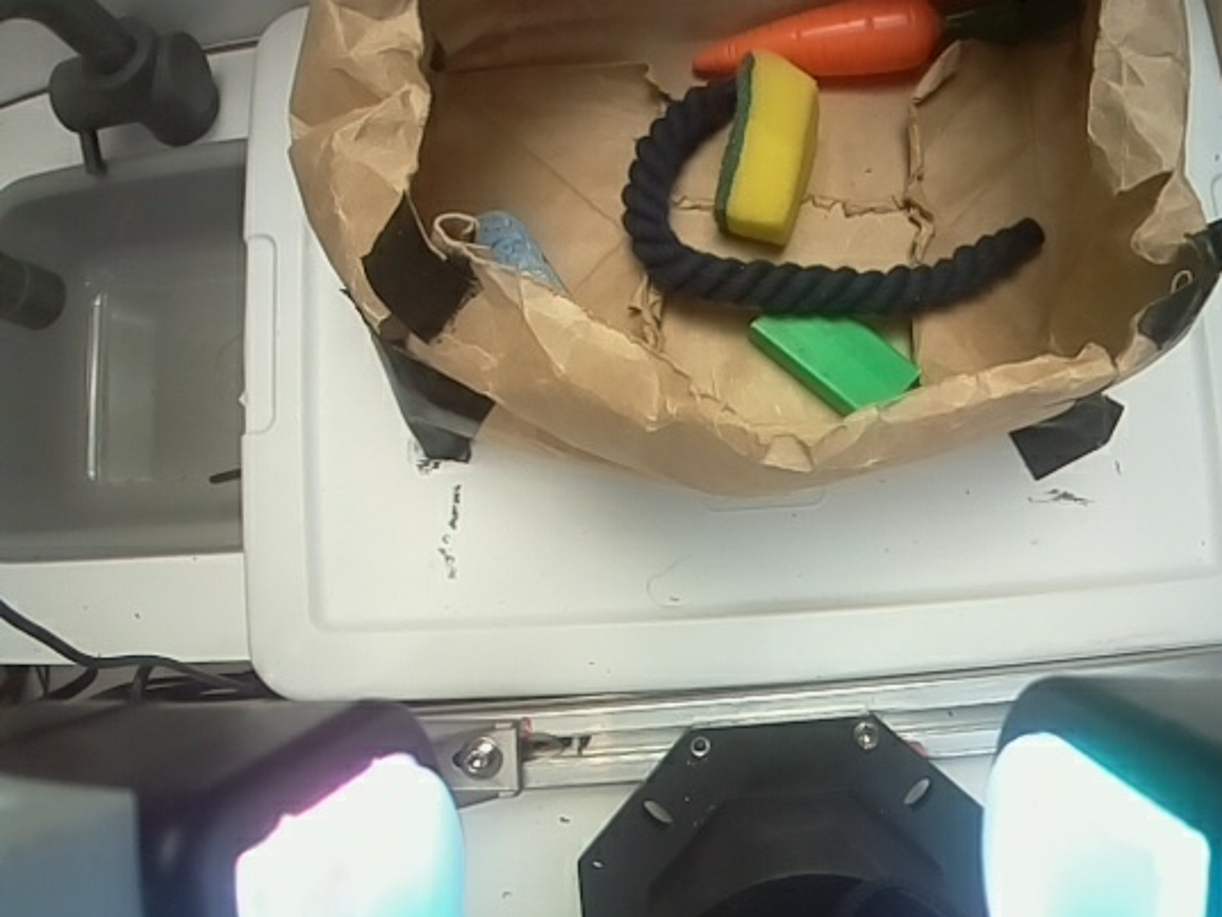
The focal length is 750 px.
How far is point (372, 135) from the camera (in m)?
0.189
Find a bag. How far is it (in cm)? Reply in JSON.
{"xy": [488, 64], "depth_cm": 30.0}
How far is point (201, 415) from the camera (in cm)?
33.5
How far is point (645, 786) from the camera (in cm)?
26.6
